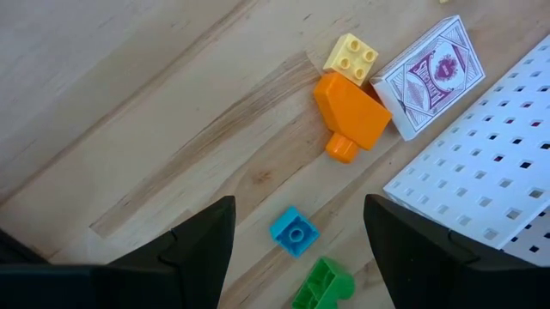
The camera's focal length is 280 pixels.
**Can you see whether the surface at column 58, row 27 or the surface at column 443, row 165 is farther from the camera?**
The surface at column 443, row 165

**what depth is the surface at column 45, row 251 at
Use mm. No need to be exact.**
Around 230 millimetres

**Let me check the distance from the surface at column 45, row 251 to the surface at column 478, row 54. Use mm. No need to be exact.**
Around 435 millimetres

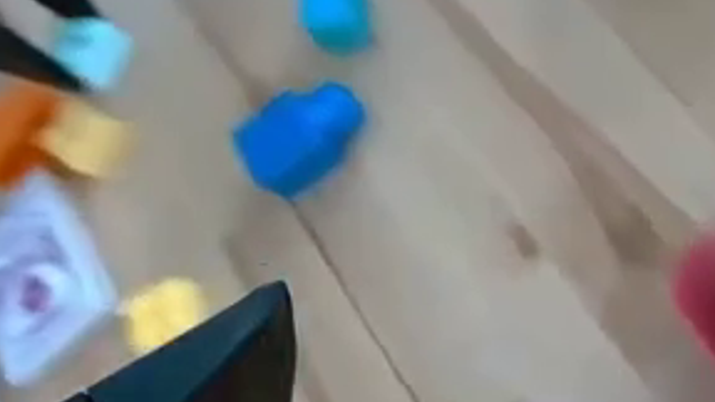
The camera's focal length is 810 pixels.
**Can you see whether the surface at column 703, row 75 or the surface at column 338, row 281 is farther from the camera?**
The surface at column 338, row 281

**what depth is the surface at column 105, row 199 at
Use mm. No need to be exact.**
Around 470 millimetres

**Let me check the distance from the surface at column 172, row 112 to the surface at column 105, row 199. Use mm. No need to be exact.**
Around 61 millimetres

